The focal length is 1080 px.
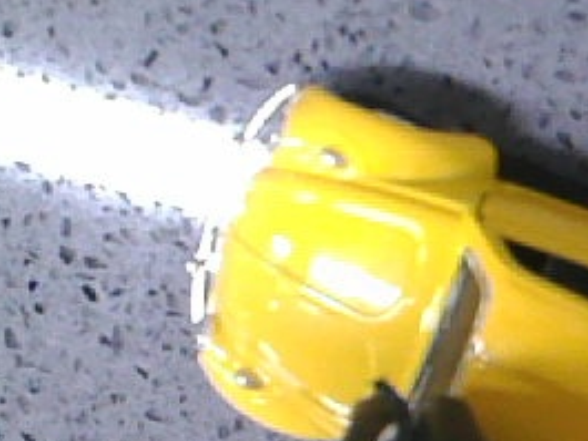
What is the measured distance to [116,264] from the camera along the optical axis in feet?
0.596

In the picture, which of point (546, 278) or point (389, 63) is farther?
point (389, 63)

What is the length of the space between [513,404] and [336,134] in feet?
0.141

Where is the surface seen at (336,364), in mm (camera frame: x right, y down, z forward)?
(5, 18, 139)

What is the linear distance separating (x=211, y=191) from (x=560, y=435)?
7.3 cm

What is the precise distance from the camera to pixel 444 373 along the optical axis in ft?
0.416

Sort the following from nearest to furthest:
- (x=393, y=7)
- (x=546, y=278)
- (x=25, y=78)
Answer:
(x=546, y=278) < (x=393, y=7) < (x=25, y=78)

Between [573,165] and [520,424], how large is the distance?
0.048m

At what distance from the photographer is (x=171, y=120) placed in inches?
6.83

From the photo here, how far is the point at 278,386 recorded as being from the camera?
0.478ft

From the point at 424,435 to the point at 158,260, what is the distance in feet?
0.277

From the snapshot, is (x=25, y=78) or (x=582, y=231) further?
(x=25, y=78)

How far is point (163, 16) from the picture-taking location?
17.1cm

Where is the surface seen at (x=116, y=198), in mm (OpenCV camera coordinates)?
(-28, -4, 179)

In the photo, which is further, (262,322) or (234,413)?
(234,413)

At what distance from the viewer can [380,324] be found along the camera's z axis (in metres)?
0.135

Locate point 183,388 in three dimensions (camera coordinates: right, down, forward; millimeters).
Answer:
(-18, 27, 182)

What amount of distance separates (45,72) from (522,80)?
0.076 meters

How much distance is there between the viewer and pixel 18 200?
185 mm

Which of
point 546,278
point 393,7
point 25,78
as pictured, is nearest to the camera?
point 546,278

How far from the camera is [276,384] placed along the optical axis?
0.478 ft

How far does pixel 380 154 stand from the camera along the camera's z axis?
0.140 meters
